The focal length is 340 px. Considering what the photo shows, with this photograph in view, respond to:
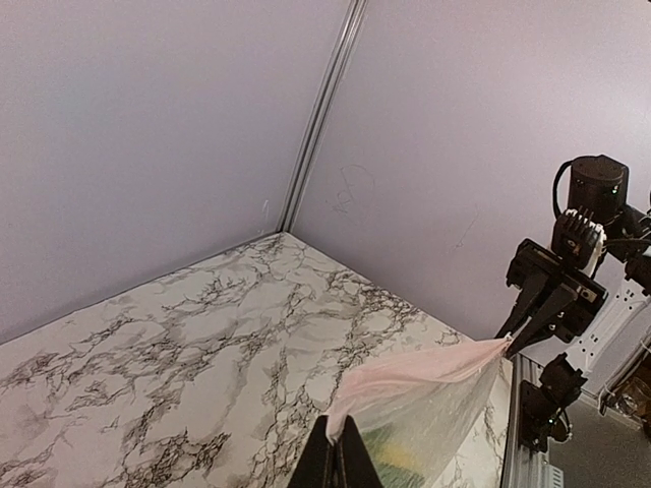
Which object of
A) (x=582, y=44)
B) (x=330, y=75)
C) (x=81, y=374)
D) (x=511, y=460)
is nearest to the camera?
(x=81, y=374)

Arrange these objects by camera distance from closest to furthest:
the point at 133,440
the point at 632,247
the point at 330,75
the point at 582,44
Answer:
the point at 632,247, the point at 133,440, the point at 582,44, the point at 330,75

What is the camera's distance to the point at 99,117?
37.5cm

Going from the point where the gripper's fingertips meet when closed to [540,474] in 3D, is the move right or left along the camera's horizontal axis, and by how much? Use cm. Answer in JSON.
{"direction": "right", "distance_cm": 36.6}

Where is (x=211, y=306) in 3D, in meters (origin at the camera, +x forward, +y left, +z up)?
(0.589, 0.218, -0.101)

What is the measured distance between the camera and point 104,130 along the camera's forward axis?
0.39 metres

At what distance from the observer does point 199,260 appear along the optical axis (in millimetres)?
724

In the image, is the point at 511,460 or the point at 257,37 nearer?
the point at 511,460

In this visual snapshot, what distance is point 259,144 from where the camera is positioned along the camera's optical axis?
72.5 cm

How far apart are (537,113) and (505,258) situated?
34.1 centimetres

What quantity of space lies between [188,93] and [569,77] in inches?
30.00

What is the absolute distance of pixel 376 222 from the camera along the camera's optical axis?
85.9 cm

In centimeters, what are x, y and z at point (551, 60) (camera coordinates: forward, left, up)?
(56.4, -48.0, 41.5)

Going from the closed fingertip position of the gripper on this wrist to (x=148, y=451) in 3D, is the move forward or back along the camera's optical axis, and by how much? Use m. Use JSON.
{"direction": "forward", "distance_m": 0.227}

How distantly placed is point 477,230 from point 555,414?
0.45 meters

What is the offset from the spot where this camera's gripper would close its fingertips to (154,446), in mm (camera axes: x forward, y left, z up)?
(237, 216, -183)

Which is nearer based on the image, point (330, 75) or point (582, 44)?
point (582, 44)

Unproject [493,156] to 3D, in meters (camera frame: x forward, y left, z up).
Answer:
(0.687, -0.360, 0.210)

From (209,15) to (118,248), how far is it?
16.27 inches

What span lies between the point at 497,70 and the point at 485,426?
730 millimetres

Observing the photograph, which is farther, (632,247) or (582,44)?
(582,44)

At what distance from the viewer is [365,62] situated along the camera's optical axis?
76.3cm

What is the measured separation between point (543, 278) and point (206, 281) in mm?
583

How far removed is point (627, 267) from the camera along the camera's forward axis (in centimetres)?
45.7

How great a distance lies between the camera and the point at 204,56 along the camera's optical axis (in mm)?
478

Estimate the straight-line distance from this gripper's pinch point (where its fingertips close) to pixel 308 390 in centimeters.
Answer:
43.9

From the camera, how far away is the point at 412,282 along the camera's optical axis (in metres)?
0.85
